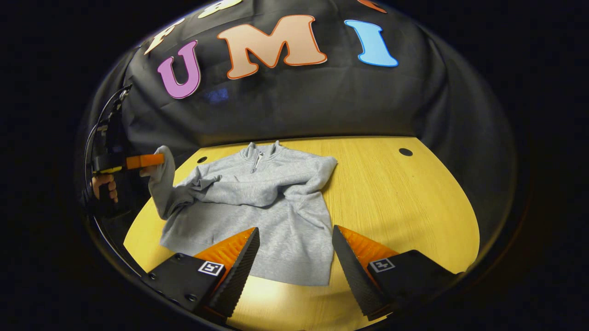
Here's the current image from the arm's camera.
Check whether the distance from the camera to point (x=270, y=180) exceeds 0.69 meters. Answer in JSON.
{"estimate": false}
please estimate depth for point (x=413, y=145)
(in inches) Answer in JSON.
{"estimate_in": 18.3}
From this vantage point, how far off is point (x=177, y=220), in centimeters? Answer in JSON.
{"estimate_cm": 28.8}
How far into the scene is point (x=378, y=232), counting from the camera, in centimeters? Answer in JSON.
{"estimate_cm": 23.0}
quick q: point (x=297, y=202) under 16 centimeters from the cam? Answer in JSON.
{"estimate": false}
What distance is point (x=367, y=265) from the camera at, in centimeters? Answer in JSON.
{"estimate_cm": 6.8}
